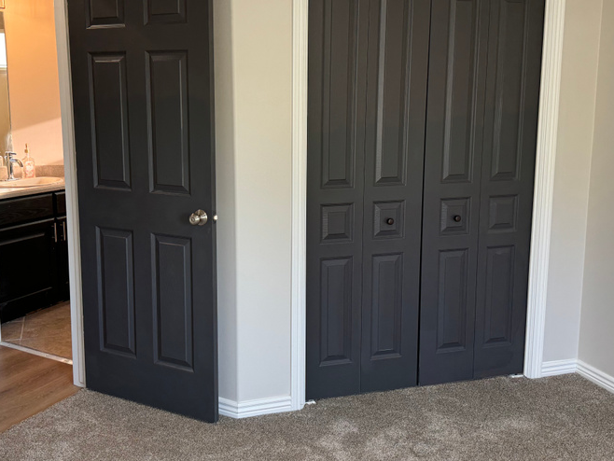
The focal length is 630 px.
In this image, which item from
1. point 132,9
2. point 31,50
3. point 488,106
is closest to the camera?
point 132,9

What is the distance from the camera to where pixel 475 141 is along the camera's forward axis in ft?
9.97

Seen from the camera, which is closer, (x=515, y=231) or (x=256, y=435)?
(x=256, y=435)

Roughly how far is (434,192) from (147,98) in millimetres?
1407

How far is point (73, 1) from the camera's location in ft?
8.77

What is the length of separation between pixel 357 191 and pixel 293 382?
0.93m

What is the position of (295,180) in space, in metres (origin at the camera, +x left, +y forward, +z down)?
(0.05, 2.76, -0.22)

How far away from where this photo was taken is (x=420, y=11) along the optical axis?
2.82 metres

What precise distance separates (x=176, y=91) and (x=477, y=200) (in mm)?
1539

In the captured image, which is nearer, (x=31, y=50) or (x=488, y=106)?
(x=488, y=106)

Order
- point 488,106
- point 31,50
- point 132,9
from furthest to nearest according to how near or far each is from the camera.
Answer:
1. point 31,50
2. point 488,106
3. point 132,9

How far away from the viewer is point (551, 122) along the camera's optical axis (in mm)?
3101

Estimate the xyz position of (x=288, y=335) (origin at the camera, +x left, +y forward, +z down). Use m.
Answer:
(0.09, 2.91, 0.48)

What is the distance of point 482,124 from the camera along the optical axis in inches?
119

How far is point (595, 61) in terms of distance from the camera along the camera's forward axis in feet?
10.2

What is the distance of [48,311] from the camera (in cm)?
425

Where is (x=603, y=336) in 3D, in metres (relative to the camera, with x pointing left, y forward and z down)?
(-1.48, 3.27, 0.53)

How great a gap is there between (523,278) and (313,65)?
1549mm

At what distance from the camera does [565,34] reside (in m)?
3.04

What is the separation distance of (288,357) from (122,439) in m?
0.80

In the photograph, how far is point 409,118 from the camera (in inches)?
115

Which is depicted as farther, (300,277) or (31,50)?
(31,50)

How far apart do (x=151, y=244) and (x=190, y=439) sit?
2.79 ft
